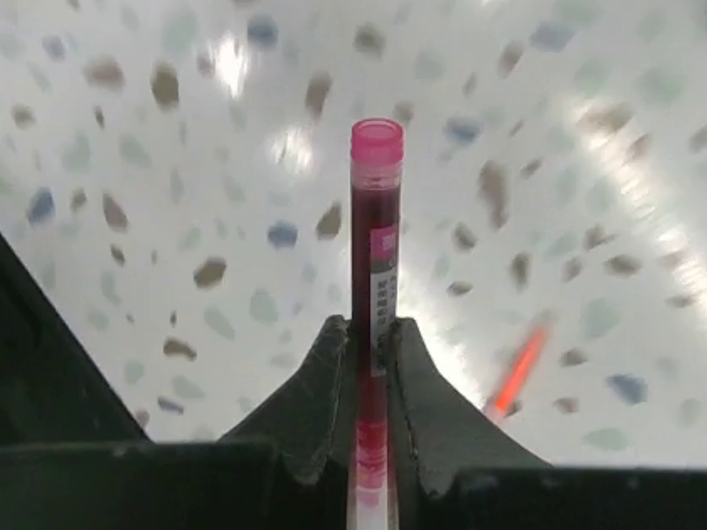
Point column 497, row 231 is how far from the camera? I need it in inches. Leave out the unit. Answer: 12.5
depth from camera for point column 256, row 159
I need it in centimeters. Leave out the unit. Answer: 33.7
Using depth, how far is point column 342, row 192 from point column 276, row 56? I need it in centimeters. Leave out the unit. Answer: 7.4
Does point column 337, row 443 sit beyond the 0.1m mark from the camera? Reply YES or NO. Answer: NO
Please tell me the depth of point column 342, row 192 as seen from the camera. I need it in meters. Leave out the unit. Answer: 0.331
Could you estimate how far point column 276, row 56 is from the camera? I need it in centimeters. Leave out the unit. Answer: 32.5
